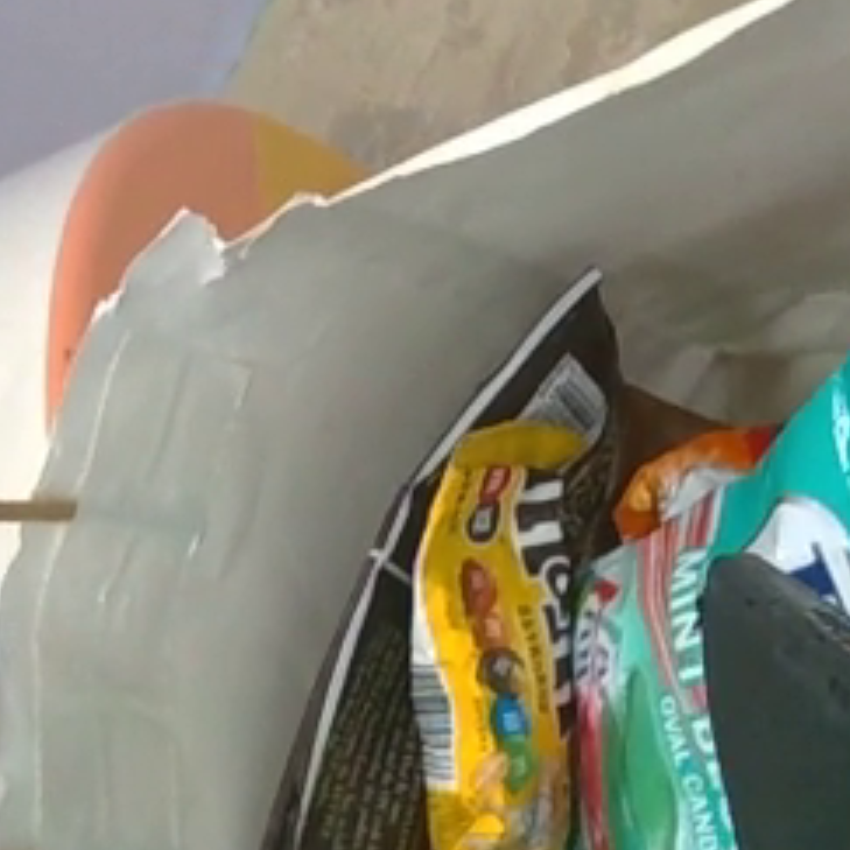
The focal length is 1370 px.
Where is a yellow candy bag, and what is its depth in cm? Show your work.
Position in the image: (494, 568)
Edges: (414, 675), (568, 683)
Apparent span = sqrt((568 - 414)^2 + (683 - 675)^2) = 154 px
Physical span ≈ 3.9 cm
Depth = focal length * physical span / apparent span = 1370 * 3.9 / 154 = 34.7 cm
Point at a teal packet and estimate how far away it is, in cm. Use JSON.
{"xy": [844, 505], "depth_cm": 26.4}
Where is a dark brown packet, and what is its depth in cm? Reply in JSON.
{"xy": [348, 823], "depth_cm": 31.1}
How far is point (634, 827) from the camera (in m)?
0.303
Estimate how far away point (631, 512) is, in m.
0.360
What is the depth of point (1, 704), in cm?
26.9
